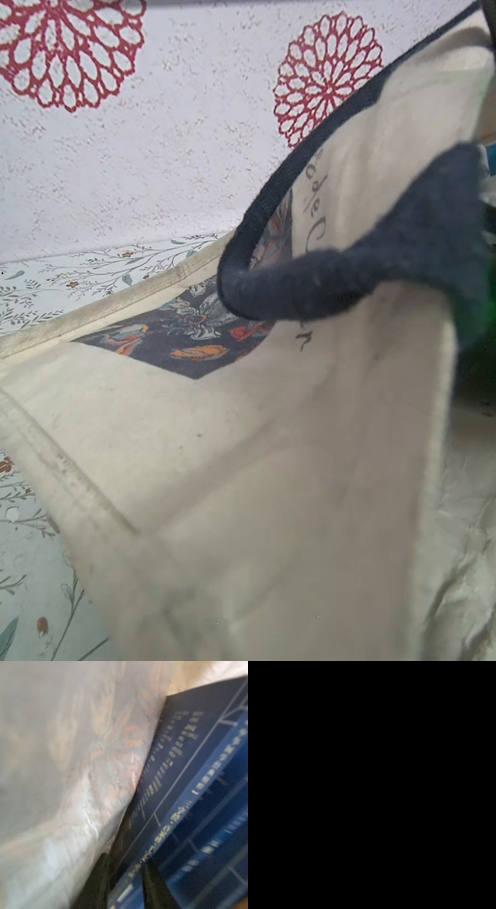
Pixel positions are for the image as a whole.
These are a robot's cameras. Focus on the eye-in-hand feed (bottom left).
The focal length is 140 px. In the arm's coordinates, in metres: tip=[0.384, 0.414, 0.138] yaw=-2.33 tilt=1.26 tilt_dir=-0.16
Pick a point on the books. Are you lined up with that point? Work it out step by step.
Books: pixel (196, 763)
Going straight down, the gripper lands at: (126, 861)
Offset right in the image ≈ 0.059 m
Offset up in the image ≈ 0.042 m
Image right, in the arm's axes = (cos(yaw), sin(yaw)) = (cos(-2.33), sin(-2.33)) = (-0.688, -0.725)
Image up, in the arm's axes = (-sin(yaw), cos(yaw)) = (0.725, -0.688)
Move = offset right × image right + offset up × image up = 0.059 × (-0.688, -0.725) + 0.042 × (0.725, -0.688) = (-0.010, -0.072) m
Target = tip + move = (0.384, 0.414) + (-0.010, -0.072) = (0.374, 0.342) m
Distance to move = √((-0.010)² + (-0.072)²) = 0.073 m
Lined up (within 0.02 m)? 0.073 ≥ 0.02, so no
